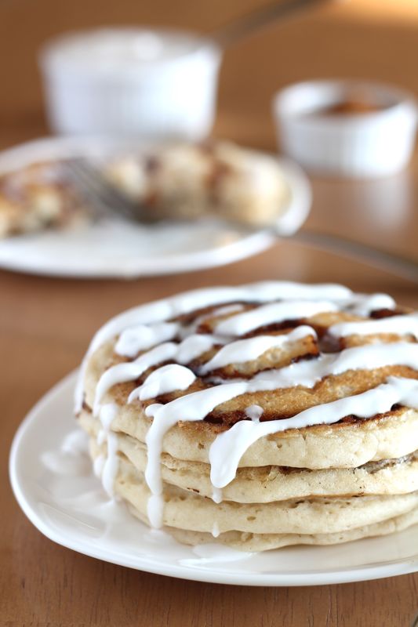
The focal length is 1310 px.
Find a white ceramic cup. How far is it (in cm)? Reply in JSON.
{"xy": [132, 83], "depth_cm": 63.4}
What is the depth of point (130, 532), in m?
0.368
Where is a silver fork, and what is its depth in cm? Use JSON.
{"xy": [133, 212], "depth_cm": 55.2}
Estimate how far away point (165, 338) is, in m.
0.392
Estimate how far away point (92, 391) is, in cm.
38.6
